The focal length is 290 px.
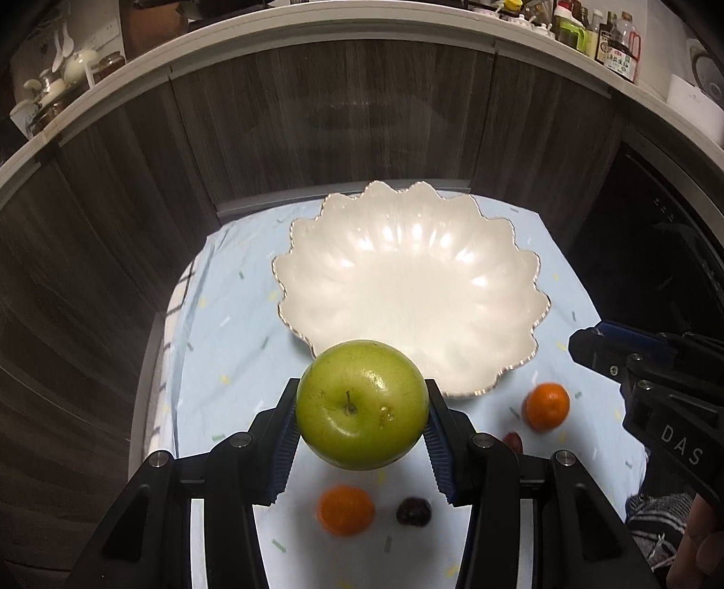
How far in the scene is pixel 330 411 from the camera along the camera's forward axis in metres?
0.085

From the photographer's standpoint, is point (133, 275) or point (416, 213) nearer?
point (416, 213)

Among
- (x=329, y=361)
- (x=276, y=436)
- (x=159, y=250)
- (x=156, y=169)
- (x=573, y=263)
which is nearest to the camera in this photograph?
(x=276, y=436)

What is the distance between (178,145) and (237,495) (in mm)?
619

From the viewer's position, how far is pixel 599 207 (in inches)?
22.76

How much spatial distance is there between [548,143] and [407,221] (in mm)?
481

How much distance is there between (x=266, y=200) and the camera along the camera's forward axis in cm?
57.9

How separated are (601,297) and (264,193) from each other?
36.83 inches

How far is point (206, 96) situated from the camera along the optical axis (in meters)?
0.375

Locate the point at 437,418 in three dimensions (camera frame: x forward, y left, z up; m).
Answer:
(0.086, -0.025, -0.040)

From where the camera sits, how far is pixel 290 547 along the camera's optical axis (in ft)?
0.563

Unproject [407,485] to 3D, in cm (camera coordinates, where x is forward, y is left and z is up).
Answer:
(21.1, -4.0, -16.6)

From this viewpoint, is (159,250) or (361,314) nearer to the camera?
(361,314)

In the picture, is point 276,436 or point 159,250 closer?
point 276,436

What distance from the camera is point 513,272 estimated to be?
307mm

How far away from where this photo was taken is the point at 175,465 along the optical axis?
58 mm

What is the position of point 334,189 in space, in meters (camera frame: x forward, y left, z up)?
(0.584, 0.058, 0.223)

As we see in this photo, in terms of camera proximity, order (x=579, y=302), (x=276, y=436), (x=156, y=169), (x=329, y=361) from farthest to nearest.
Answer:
(x=156, y=169), (x=579, y=302), (x=329, y=361), (x=276, y=436)

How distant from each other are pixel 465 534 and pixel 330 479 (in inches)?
5.30

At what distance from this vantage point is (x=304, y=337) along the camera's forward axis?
0.796 feet

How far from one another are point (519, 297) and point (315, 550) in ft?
1.071

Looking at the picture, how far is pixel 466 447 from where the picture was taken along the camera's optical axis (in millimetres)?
69

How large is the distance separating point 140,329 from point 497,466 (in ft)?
3.220
